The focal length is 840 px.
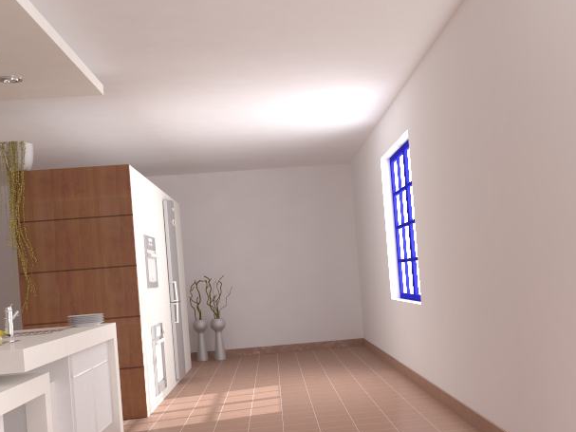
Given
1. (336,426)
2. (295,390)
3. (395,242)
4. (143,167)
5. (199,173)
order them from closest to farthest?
(336,426) < (295,390) < (395,242) < (143,167) < (199,173)

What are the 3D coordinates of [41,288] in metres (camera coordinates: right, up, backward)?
(-1.91, -0.57, -6.70)

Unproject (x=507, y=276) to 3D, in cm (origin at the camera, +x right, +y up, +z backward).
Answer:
(112, -31, -421)

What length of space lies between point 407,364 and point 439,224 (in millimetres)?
2285

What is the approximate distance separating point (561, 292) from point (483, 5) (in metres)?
1.69

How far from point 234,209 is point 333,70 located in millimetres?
5467

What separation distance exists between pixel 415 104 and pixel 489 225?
215 cm

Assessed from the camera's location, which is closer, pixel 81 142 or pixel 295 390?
pixel 295 390

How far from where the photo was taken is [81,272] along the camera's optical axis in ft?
22.0

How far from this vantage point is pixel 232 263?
1145cm

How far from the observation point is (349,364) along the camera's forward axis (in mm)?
9214

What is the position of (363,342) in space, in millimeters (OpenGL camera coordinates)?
(1029, -1712, -11309)

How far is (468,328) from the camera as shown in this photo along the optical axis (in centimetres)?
514

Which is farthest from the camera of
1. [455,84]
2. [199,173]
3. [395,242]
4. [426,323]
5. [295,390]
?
[199,173]

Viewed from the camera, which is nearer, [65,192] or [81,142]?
[65,192]

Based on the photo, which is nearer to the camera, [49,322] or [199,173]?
[49,322]

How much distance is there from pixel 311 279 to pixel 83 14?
721 centimetres

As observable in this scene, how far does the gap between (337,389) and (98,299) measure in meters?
2.17

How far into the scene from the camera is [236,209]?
11502mm

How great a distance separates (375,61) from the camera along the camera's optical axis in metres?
6.02

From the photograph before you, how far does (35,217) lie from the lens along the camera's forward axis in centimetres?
674

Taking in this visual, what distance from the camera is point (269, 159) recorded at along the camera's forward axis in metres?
10.7

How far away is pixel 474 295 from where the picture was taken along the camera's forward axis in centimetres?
492
